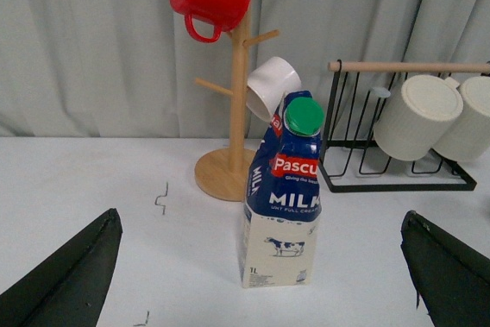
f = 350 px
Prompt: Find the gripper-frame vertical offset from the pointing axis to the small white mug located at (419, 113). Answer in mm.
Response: down 110 mm

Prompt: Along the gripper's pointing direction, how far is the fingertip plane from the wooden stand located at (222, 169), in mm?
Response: 362 mm

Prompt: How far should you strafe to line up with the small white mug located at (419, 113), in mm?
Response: right 230 mm

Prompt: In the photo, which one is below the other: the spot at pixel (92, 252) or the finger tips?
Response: the spot at pixel (92, 252)

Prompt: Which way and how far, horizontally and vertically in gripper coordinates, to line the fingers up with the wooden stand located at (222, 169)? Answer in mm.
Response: left 10 mm, down 236 mm

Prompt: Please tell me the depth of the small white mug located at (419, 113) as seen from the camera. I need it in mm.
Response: 415 mm

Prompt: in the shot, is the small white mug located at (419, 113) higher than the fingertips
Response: yes

